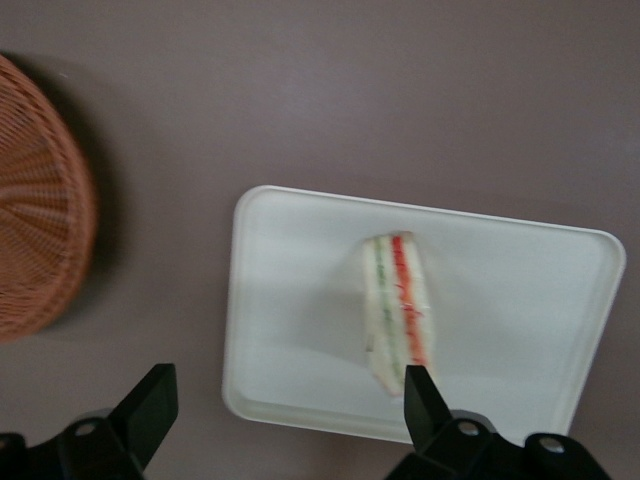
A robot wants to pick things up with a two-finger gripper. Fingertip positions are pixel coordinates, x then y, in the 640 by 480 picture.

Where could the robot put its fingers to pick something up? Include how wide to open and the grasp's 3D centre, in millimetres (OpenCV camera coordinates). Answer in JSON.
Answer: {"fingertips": [[361, 334], [440, 323]], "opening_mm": 71, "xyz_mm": [69, 75, 344]}

